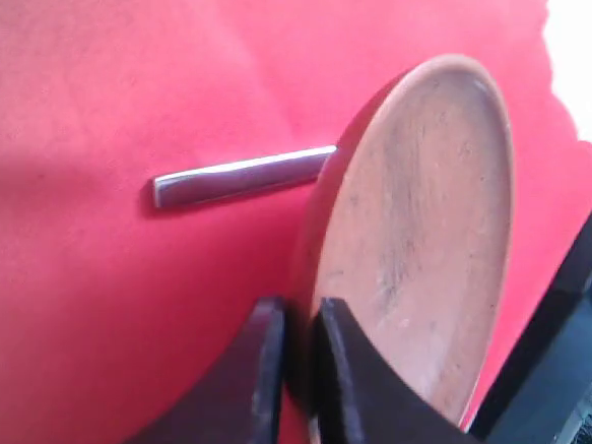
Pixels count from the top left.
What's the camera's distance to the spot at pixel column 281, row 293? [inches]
7.2
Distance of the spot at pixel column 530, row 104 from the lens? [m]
0.293
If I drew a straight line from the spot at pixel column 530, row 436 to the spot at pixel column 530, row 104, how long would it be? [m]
0.225
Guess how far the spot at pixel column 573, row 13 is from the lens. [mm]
318
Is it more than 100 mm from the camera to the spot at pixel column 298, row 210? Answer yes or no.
Yes.
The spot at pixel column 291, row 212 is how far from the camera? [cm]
18.2
